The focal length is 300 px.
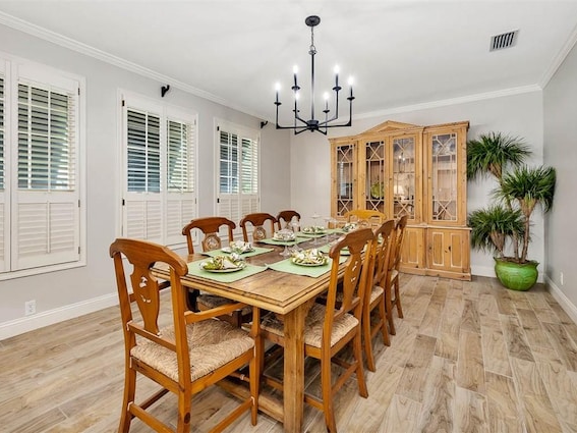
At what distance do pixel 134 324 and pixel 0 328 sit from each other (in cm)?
201

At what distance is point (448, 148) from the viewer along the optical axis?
4.44 meters

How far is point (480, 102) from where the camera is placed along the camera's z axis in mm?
4596

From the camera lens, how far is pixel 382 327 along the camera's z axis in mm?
2480

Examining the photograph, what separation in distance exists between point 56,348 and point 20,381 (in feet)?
1.39

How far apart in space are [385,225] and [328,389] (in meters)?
1.08

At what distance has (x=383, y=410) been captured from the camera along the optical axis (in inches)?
68.5

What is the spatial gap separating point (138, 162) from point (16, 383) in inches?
91.0

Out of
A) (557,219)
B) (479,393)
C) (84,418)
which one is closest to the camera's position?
(84,418)

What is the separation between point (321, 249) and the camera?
247cm

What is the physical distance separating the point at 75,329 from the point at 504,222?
4967mm

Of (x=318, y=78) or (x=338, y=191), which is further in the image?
(x=338, y=191)

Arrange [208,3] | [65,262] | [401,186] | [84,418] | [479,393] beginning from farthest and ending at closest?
[401,186], [65,262], [208,3], [479,393], [84,418]

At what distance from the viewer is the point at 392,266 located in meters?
2.70

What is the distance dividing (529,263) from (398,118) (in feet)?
9.17

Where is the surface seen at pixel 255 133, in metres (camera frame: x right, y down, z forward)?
(-0.58, -1.44, 5.30)

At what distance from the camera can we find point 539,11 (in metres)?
2.58

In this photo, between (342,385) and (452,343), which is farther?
(452,343)

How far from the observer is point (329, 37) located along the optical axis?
2856 mm

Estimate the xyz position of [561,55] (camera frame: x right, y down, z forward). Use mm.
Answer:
(2823, -1670, 3304)

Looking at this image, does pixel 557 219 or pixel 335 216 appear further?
pixel 335 216

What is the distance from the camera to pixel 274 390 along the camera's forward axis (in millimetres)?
1869

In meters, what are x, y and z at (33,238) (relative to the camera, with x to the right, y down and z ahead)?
(-2.30, 0.20, 2.62)
